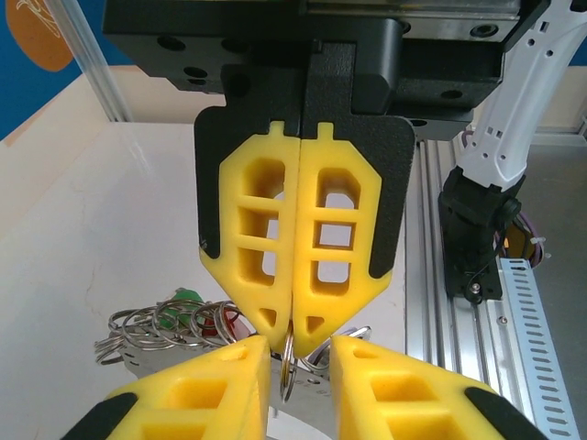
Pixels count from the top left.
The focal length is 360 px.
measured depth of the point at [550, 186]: 60.6cm
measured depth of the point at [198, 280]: 54.4cm
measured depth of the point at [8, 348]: 49.6cm
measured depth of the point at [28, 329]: 51.3cm
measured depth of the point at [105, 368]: 46.6cm
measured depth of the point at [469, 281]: 48.5cm
